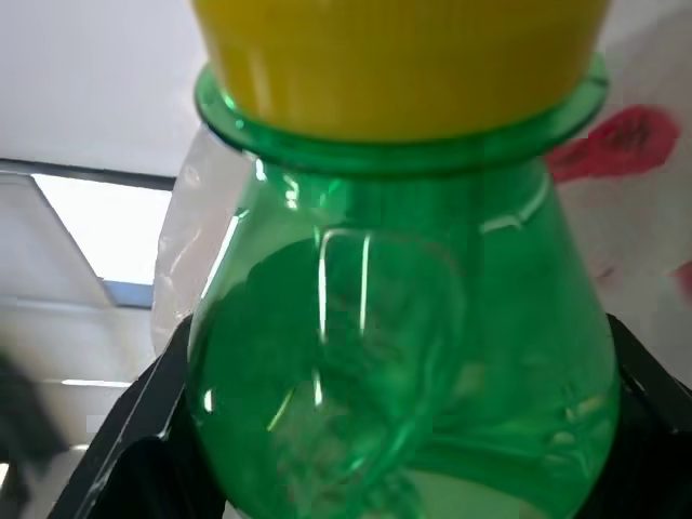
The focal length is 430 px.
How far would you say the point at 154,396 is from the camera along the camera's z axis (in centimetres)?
6.7

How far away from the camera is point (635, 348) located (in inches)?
2.90

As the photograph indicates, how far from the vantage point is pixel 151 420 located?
63 mm

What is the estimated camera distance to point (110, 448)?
6.1 cm

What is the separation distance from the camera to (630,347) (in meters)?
0.074

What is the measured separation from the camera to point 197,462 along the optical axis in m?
0.066

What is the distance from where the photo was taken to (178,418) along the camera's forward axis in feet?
0.209
